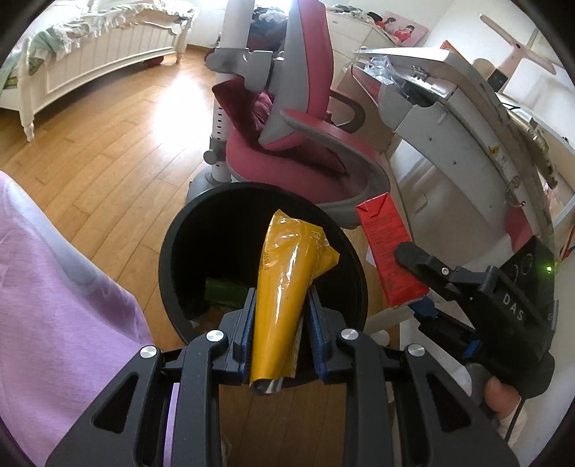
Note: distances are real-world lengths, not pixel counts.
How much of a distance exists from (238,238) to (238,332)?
1.073 ft

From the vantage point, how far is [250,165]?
1.502 feet

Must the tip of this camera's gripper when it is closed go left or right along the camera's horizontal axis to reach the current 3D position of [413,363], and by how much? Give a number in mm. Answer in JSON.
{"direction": "right", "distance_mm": 47}

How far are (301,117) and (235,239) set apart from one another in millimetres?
243

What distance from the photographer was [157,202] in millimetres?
742

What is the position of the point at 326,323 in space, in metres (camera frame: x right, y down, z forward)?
(0.018, 0.035, 0.087)

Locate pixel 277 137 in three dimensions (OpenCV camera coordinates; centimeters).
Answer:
(-1.0, -20.1, 40.4)

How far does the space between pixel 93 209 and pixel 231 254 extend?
25.47 inches

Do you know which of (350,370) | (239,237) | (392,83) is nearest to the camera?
(350,370)

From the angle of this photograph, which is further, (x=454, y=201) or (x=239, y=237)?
(x=454, y=201)

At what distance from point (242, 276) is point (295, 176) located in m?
0.247

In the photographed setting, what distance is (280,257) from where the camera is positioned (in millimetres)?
119

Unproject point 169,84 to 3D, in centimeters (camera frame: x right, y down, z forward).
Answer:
(-93.5, -128.0, 131.2)

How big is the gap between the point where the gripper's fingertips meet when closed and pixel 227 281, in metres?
0.366

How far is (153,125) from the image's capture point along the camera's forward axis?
971 mm

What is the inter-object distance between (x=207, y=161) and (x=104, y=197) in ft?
1.551

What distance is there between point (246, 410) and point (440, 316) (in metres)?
0.578

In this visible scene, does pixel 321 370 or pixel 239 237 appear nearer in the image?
pixel 321 370

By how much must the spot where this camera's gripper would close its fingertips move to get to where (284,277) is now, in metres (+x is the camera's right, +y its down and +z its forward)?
(0.001, -0.016, -0.022)

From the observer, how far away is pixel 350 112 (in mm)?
705

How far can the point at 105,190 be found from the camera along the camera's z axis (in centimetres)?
66.0

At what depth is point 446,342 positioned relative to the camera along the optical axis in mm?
138

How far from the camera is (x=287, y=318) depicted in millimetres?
95

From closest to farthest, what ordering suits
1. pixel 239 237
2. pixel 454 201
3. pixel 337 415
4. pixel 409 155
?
pixel 239 237 < pixel 337 415 < pixel 454 201 < pixel 409 155

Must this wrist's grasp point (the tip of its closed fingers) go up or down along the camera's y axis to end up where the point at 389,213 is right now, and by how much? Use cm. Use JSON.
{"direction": "up", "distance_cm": 5.5}

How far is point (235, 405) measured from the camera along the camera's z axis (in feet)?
1.562

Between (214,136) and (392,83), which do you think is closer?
(392,83)
